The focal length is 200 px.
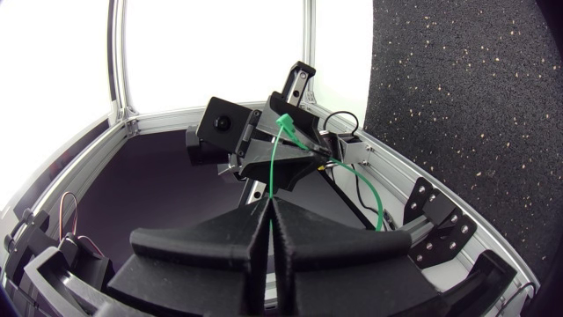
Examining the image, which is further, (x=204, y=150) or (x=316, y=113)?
(x=316, y=113)

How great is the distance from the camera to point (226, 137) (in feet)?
0.618

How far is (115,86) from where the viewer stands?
1.816ft

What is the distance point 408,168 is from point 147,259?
1.360 feet

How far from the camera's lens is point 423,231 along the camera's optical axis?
8.41 inches

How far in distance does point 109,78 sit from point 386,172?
0.904 m

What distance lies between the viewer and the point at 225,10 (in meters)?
0.604

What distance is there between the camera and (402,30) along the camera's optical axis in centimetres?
29.5

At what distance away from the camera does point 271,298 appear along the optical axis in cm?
15.7

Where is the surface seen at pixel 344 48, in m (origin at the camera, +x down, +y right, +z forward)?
(-0.302, 0.215, 0.526)

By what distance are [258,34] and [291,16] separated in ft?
0.524

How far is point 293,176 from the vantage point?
162mm

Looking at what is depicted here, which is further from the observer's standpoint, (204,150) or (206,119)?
(204,150)

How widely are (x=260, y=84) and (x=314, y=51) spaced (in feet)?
0.830

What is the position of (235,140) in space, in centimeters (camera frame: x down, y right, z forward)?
(-0.8, -3.6, 19.0)

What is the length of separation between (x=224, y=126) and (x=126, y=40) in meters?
0.738

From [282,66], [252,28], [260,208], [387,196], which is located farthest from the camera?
[282,66]

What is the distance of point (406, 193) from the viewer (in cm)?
33.4

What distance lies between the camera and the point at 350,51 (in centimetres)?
50.3

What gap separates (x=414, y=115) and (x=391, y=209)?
231mm

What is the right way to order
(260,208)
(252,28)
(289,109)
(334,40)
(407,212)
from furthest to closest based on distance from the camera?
(252,28) → (334,40) → (407,212) → (289,109) → (260,208)

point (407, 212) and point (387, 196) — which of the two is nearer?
point (407, 212)

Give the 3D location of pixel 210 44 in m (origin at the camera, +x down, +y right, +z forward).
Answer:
(-0.387, -0.233, 0.648)
